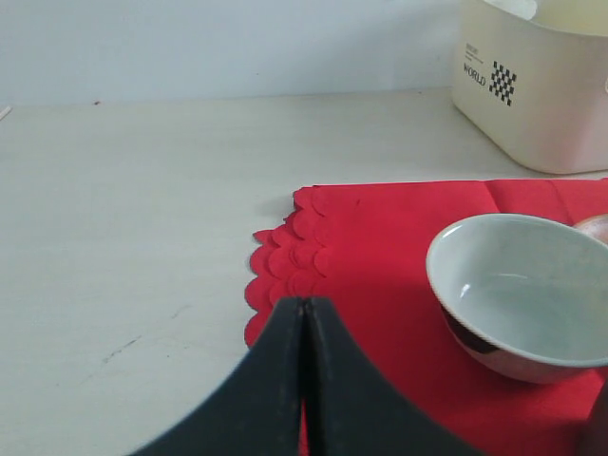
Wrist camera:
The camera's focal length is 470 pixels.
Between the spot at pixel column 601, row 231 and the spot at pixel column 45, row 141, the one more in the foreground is the spot at pixel column 601, row 231.
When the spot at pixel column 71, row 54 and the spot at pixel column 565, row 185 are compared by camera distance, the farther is the spot at pixel column 71, row 54.
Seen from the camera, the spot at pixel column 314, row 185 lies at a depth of 45.7 centimetres.
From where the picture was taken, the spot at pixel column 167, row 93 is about 65.6 centimetres away.
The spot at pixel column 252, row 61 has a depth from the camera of 63.5 centimetres.
